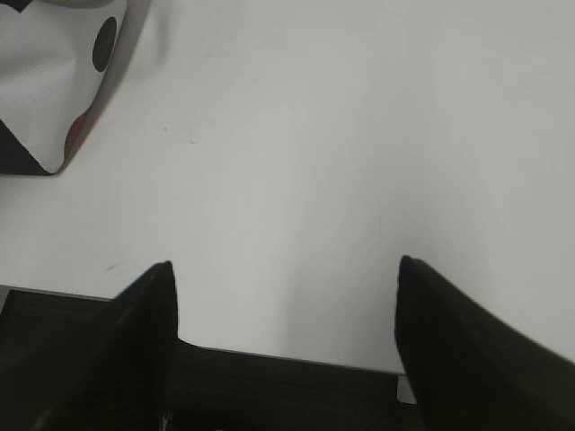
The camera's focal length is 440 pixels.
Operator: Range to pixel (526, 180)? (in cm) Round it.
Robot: 35cm
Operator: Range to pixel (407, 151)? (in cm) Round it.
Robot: 37cm
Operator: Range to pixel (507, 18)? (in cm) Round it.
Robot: 42cm
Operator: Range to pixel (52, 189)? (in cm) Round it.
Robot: 38cm
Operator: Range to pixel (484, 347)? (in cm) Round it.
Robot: 8cm
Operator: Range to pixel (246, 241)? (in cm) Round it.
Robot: 35cm
